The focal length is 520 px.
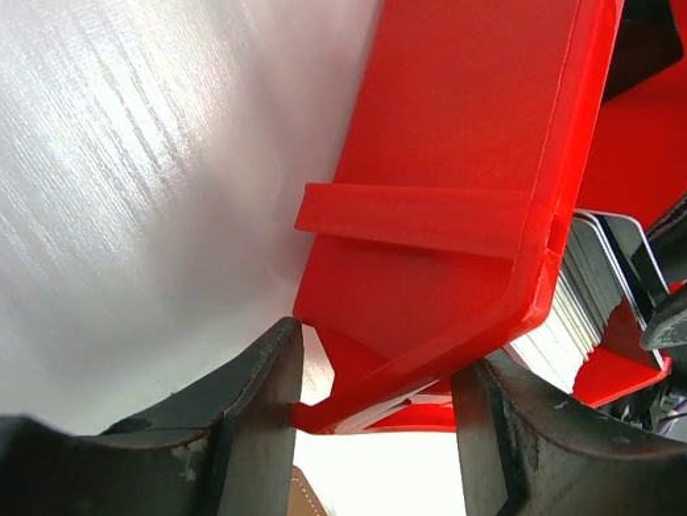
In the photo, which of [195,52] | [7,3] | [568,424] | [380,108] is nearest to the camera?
[568,424]

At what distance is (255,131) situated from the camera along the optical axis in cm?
14.4

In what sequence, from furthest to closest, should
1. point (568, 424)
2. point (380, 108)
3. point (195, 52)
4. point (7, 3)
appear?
point (380, 108)
point (195, 52)
point (7, 3)
point (568, 424)

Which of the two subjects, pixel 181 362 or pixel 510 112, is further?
pixel 181 362

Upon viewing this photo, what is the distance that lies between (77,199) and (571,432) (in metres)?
0.110

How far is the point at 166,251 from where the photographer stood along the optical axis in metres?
0.134

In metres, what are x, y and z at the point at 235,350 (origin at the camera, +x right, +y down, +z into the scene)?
(-0.031, 0.027, 0.152)

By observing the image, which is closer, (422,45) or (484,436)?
(484,436)

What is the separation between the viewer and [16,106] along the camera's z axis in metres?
0.108

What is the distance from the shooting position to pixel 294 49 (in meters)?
0.148

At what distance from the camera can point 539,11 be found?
11.5 cm

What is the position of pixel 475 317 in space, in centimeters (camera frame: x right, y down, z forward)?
(2.6, 1.2, 10.0)

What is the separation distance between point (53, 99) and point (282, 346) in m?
0.072

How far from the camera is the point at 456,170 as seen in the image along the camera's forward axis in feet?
0.390

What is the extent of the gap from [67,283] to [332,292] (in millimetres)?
63

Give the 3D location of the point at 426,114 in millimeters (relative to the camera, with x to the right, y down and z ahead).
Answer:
(22, -37, 133)

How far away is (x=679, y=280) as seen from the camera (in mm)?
147

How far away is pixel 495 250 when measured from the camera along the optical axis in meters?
0.102

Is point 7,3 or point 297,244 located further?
point 297,244

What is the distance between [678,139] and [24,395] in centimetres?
24.9

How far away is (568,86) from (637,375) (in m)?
0.126

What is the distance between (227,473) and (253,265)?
0.275 ft

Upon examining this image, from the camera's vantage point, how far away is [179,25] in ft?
0.413
